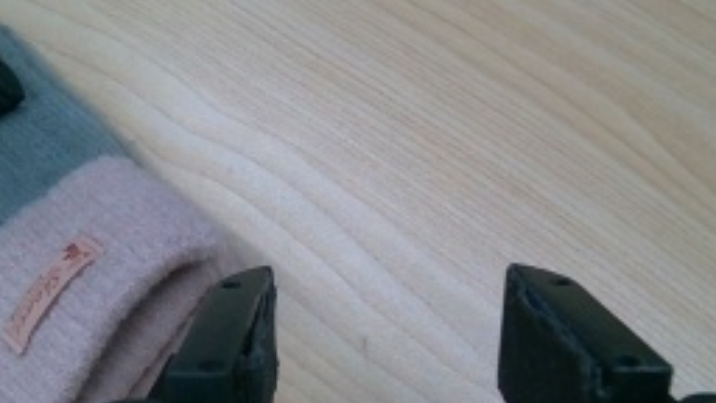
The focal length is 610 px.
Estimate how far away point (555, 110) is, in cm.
22.3
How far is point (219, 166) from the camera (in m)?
0.208
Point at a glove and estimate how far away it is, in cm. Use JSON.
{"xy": [43, 295], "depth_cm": 14.5}
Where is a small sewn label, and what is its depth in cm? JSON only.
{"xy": [85, 250], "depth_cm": 14.9}
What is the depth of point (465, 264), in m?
0.195
